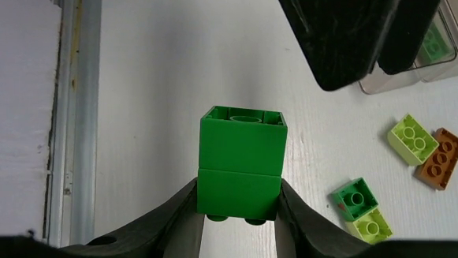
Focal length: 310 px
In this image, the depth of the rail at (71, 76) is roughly 316 millimeters.
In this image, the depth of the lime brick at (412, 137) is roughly 325 millimeters.
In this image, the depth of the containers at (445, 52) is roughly 340 millimeters.
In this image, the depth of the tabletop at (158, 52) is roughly 331 millimeters.
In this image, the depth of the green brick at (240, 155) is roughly 114 millimeters.
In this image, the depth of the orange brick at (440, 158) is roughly 342 millimeters.
